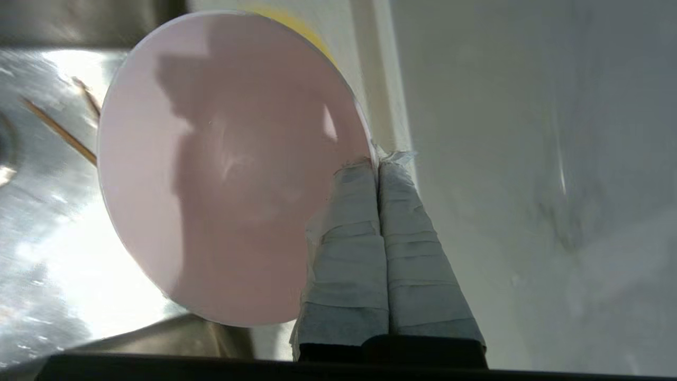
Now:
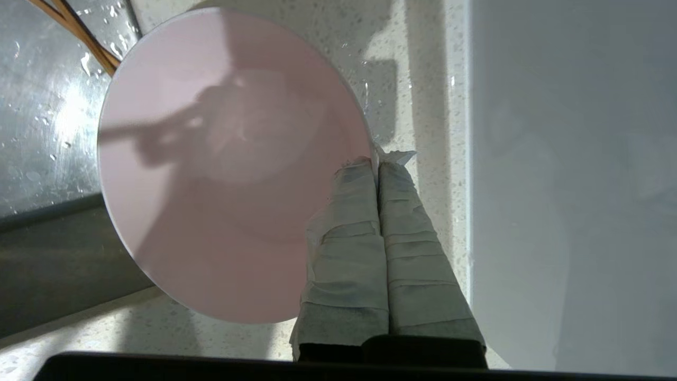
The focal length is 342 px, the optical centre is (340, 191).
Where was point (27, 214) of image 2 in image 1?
[85, 350]
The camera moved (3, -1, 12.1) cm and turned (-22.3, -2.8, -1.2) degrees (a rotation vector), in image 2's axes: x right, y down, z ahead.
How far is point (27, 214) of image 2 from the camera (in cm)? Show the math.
Same point in image 1: (85, 350)
Lens distortion: small
With the camera's turn undone = (85, 350) rotated by (22.3, 2.8, 1.2) degrees = (129, 200)
Parallax in x = 129 - 27 = 102 px
Pixels from centre = 129 - 340 = -211 px
Depth = (focal length · move right - pixels from centre · move ahead) / parallax = (342 · 3 - (-211) · 12.1) / 102 = (1026 - (-2553.1)) / 102 = 3579.1 / 102 = 35.1 cm
